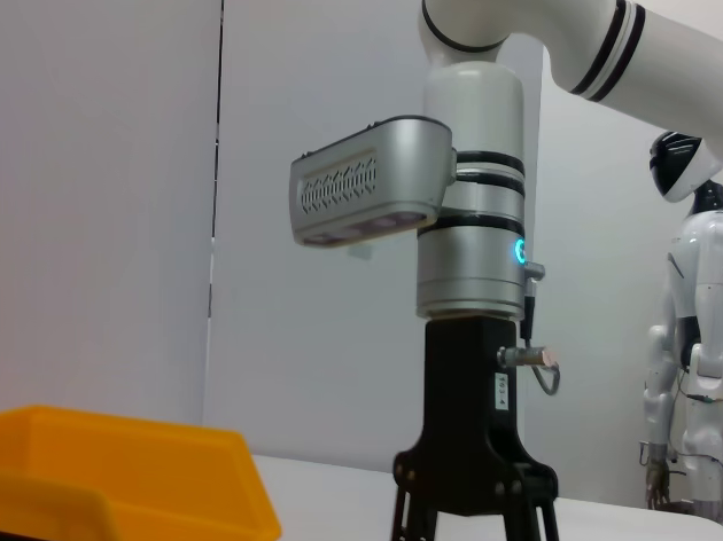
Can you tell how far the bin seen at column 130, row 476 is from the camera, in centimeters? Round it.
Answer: Approx. 50 cm
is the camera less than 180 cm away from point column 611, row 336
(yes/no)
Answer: No
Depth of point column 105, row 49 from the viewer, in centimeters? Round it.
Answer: Approx. 69 cm
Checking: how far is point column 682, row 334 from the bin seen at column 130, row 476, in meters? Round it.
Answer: Approx. 1.81 m
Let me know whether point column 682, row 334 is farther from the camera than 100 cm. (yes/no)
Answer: Yes
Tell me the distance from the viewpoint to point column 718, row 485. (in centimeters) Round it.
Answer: Approx. 170 cm
